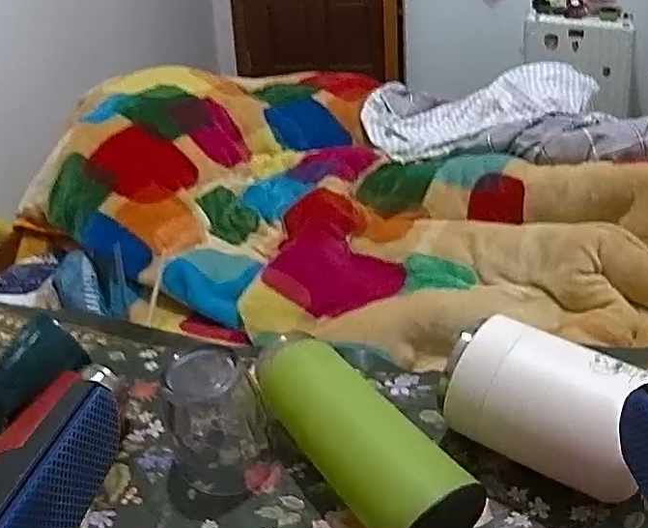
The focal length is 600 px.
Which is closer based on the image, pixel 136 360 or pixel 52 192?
pixel 136 360

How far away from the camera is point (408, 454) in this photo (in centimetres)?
32.0

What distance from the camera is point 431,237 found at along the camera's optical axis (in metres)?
0.778

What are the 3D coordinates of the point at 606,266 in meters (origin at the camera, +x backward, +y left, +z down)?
(-0.642, -0.328, 0.006)

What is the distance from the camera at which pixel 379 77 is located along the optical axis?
277.2 centimetres

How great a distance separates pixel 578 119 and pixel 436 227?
1.011ft

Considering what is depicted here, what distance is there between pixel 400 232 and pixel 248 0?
2427 millimetres

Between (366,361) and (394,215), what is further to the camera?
(394,215)

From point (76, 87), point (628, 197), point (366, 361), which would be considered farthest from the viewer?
point (76, 87)

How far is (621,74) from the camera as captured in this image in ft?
5.349

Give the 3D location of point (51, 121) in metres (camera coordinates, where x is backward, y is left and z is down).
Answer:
(-1.819, 0.919, -0.460)

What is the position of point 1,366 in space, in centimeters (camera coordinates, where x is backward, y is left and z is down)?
(-41.6, 25.3, 8.3)

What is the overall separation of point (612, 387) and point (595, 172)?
1.638 feet

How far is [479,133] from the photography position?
93.6 centimetres

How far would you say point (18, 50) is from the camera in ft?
5.271

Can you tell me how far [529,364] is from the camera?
1.108ft

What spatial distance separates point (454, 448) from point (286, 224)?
1.746ft

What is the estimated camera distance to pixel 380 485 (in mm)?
313

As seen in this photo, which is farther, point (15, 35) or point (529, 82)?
point (15, 35)

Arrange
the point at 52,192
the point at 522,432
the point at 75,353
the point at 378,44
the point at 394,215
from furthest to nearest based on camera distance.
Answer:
1. the point at 378,44
2. the point at 52,192
3. the point at 394,215
4. the point at 75,353
5. the point at 522,432

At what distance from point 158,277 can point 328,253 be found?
215 mm

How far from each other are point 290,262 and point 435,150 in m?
0.377

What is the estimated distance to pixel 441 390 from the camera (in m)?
0.377
